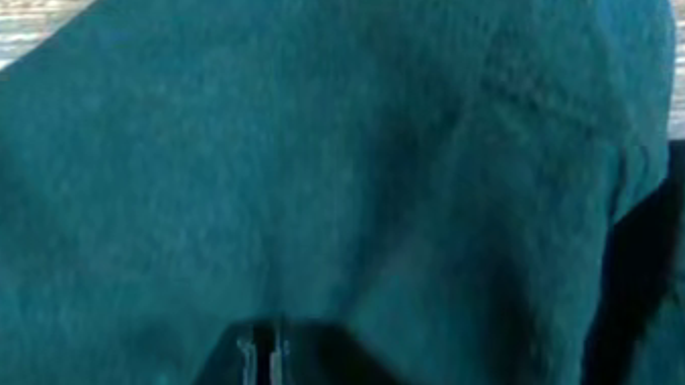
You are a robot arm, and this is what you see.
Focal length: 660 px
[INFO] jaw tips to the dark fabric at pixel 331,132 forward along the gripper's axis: 1.2 inches
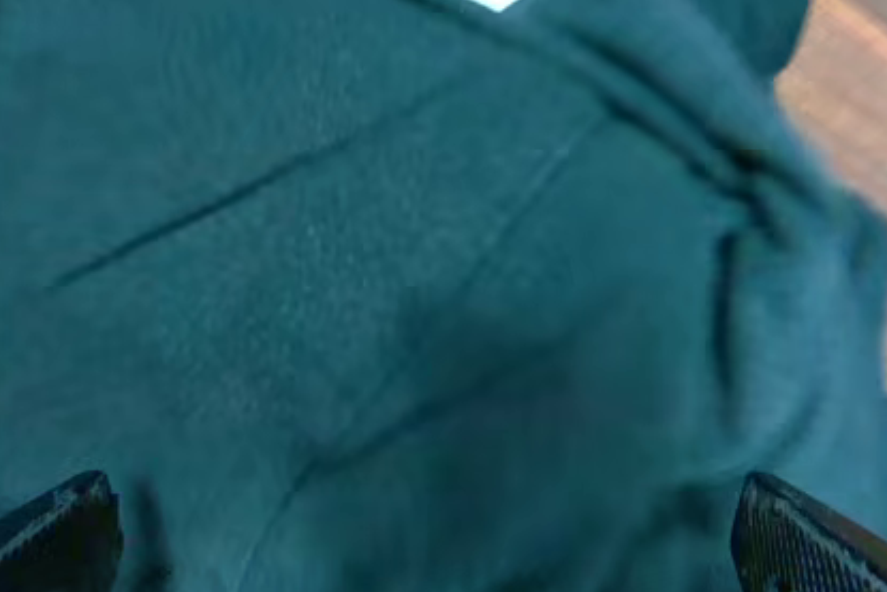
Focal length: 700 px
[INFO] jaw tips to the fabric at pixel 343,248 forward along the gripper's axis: 4.4 inches
